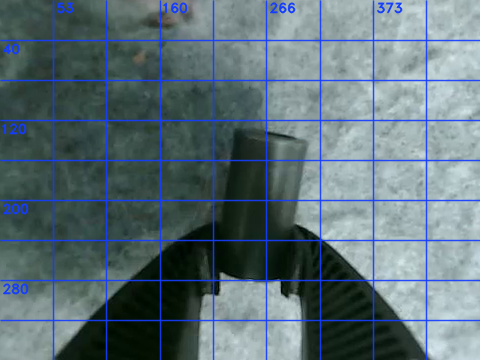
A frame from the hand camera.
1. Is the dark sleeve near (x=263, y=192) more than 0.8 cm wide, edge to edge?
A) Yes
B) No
A)
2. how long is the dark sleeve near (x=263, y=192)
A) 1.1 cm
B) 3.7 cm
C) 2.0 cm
B)
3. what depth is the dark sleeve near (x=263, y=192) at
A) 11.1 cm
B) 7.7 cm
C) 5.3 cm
A)
